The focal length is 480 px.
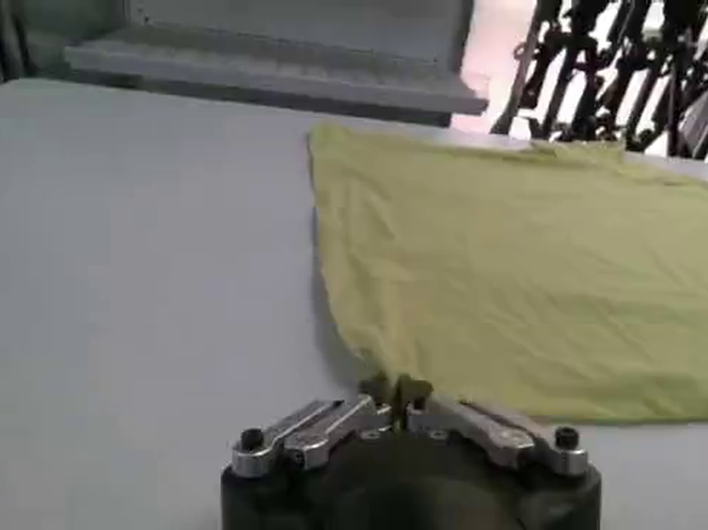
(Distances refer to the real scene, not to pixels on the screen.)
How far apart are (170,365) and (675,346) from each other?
0.976 feet

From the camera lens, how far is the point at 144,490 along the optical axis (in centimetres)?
17.6

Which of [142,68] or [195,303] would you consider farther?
[142,68]

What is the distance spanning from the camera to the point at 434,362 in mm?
252

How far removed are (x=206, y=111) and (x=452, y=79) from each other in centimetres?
83.3

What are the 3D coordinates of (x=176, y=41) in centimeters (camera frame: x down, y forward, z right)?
(-54.0, 115.9, -42.7)

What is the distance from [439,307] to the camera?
0.961 ft

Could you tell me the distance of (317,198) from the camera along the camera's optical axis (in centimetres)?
39.5

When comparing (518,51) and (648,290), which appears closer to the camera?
(648,290)

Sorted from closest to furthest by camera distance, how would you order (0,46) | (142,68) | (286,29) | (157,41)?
(0,46) < (142,68) < (157,41) < (286,29)

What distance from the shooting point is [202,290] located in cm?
27.9

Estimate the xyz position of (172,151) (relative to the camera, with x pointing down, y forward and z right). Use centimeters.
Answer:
(-10.5, 44.5, -16.8)

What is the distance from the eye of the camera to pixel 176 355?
0.23 m

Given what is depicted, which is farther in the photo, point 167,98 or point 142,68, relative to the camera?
point 142,68

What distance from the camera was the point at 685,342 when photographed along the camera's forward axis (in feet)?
0.97

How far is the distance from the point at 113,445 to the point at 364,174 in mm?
325

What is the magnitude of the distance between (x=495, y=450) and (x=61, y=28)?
47.00 inches

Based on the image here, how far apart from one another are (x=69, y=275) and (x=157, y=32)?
1145mm

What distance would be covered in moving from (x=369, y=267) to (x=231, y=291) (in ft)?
0.30

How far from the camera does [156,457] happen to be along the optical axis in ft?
0.61

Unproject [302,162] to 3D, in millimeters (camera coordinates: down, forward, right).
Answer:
(-100, 464, -50)

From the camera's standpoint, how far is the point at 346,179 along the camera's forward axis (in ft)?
1.45

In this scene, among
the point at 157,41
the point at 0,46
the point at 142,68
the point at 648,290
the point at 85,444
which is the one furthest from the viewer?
the point at 157,41
